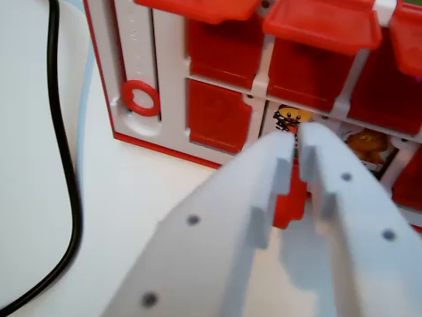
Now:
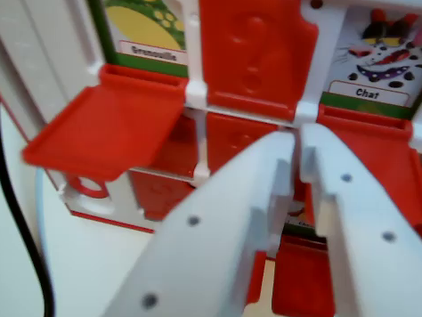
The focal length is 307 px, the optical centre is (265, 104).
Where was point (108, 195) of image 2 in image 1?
[158, 112]
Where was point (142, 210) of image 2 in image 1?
[188, 131]
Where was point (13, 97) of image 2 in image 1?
out of view
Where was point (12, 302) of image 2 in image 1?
[41, 223]
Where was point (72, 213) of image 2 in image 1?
[115, 135]
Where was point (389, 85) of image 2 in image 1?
out of view
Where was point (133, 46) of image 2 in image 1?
out of view
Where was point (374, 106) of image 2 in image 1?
out of view
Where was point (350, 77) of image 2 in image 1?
out of view
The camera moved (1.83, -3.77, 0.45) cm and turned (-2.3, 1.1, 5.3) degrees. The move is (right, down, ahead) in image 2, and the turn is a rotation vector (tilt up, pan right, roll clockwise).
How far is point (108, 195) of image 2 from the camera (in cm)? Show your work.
In image 1: (158, 112)
Lens distortion: small
Without the rotation = (158, 112) rotated by (2.3, -1.1, -5.3) degrees = (152, 110)
Parallax in y = 110 − 195 = -85 px
Pixels from centre = 110 − 104 = 6 px
Depth = (focal length × move down − pixels from centre × move ahead) ÷ parallax = (307 × (-3.77) − 6 × 0.45) ÷ (-85) = (-1157.39 − 2.7) ÷ (-85) = -1160.09 ÷ (-85) = 13.6 cm
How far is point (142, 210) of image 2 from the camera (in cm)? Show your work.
In image 1: (188, 131)
Lens distortion: small
Without the rotation = (188, 131) rotated by (2.3, -1.1, -5.3) degrees = (184, 126)
Parallax in y = 126 − 210 = -84 px
Pixels from centre = 126 − 104 = 22 px
Depth = (focal length × move down − pixels from centre × move ahead) ÷ parallax = (307 × (-3.77) − 22 × 0.45) ÷ (-84) = (-1157.39 − 9.9) ÷ (-84) = -1167.29 ÷ (-84) = 13.9 cm
